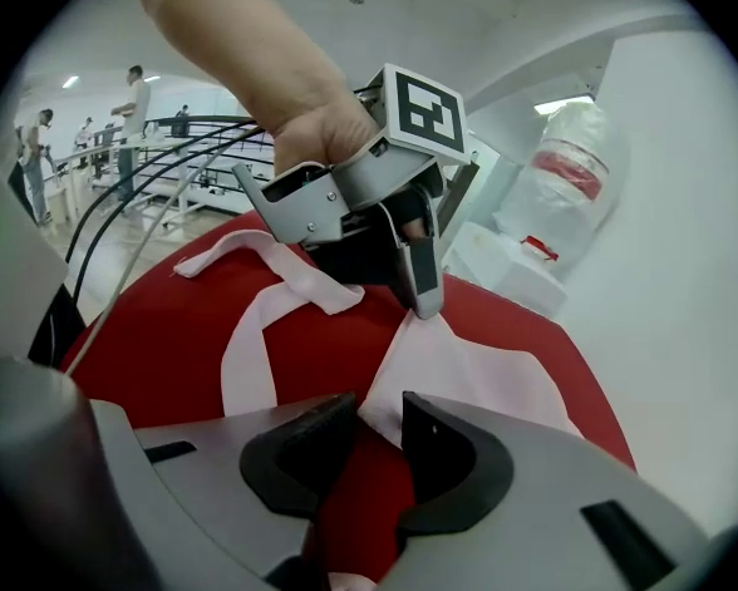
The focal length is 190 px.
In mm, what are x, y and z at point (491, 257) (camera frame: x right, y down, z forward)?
(290, -92, 400)

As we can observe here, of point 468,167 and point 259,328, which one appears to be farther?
point 468,167

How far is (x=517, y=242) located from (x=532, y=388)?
43.2 centimetres

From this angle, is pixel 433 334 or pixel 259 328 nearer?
pixel 259 328

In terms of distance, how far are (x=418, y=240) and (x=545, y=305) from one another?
509 millimetres

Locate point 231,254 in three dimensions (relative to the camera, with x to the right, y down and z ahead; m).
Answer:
(-0.139, -0.042, 0.168)

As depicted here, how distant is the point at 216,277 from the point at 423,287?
0.176 metres

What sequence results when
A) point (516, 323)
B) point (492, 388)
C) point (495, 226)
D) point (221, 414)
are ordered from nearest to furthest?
1. point (221, 414)
2. point (492, 388)
3. point (516, 323)
4. point (495, 226)

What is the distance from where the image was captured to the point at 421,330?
6.22 inches

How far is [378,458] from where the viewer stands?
0.084 meters

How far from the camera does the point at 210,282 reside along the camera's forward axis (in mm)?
135

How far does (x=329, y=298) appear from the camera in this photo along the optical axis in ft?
0.511

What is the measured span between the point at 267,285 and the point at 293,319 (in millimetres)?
44

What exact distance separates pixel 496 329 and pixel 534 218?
344 millimetres

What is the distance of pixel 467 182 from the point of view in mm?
1477

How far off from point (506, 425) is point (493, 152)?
175.12 inches

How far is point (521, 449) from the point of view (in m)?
0.040

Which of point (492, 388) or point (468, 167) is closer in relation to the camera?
point (492, 388)

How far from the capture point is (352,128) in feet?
0.296

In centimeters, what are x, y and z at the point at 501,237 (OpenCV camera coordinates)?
(34.9, -15.6, 43.0)

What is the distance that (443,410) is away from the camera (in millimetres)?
77

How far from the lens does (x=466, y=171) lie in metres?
1.419

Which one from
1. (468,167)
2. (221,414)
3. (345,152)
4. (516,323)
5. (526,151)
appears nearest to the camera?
(221,414)
